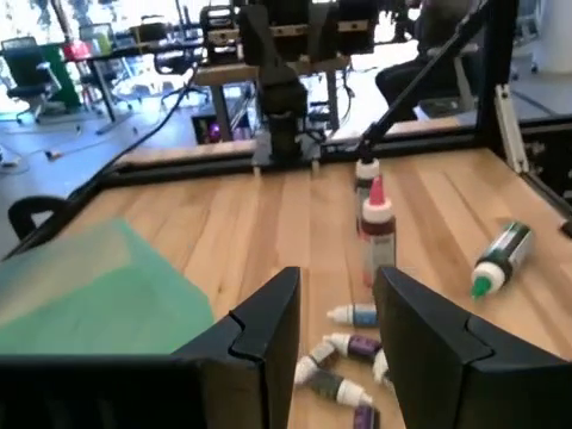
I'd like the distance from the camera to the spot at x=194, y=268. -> 486 mm
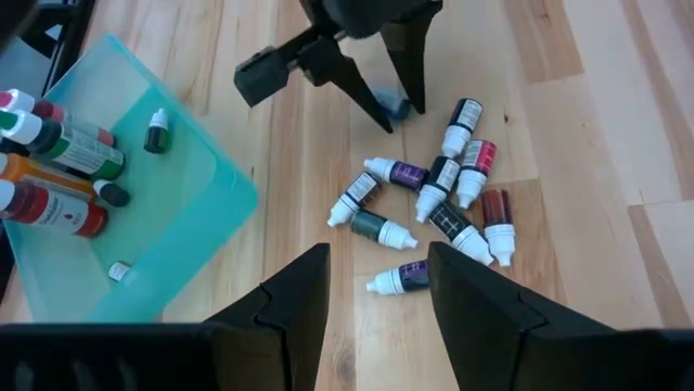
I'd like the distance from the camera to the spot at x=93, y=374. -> 35 mm
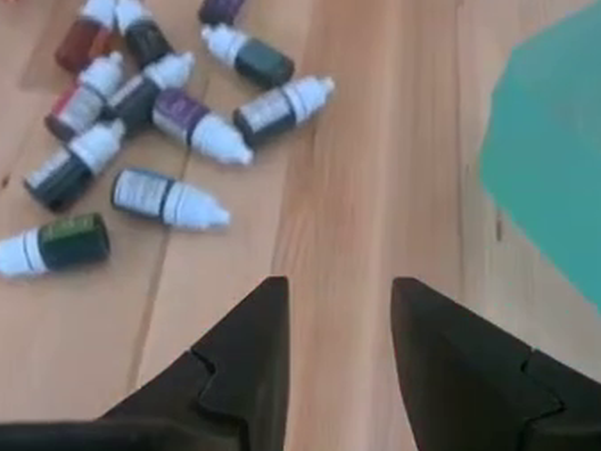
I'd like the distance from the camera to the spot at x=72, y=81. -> 272 mm
